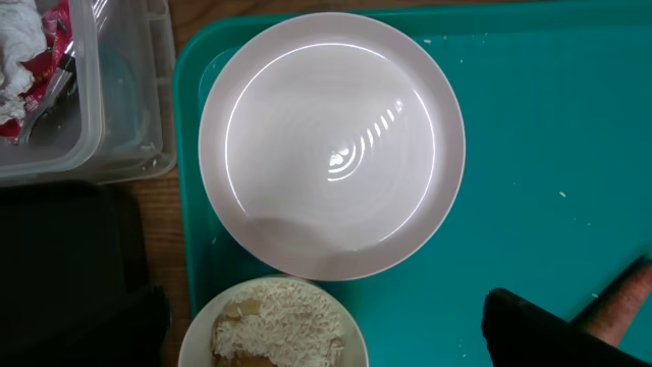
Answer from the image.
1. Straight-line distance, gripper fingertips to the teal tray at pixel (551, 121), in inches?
about 10.1 in
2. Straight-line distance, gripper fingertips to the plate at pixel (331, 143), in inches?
about 6.5 in
